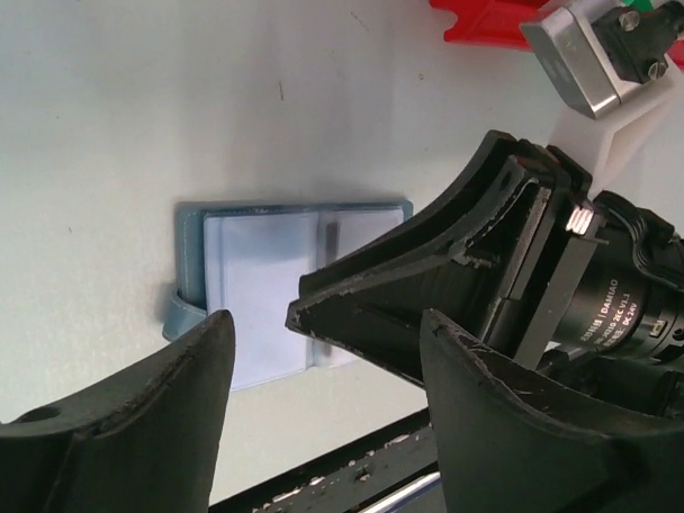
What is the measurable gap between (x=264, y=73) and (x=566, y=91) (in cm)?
14.8

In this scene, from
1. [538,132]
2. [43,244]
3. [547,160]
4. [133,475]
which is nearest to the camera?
[133,475]

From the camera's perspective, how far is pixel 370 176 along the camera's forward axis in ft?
1.011

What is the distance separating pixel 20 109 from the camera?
0.636 ft

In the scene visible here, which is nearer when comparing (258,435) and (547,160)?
(547,160)

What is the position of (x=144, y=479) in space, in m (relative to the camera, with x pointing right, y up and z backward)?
(-0.032, -0.036, -0.076)

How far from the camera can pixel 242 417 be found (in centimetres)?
28.6

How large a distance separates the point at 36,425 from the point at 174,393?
3.0cm

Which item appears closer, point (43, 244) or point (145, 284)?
point (43, 244)

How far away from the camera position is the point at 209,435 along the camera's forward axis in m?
0.115

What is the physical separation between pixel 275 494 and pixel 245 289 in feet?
0.485

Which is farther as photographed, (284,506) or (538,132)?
(538,132)

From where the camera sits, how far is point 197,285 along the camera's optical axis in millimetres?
245

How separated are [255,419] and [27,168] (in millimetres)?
183

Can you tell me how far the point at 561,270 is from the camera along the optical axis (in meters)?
0.176

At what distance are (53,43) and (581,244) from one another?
0.727 feet

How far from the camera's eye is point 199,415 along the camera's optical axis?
106 millimetres

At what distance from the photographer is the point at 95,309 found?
0.739 ft

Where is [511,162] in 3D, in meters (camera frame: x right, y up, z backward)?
(0.061, 0.034, -0.177)

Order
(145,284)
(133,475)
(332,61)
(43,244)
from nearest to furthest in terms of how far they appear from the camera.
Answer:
(133,475), (43,244), (145,284), (332,61)

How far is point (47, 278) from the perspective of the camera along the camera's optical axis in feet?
0.692

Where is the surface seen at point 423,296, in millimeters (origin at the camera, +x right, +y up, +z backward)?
(33, -16, -200)
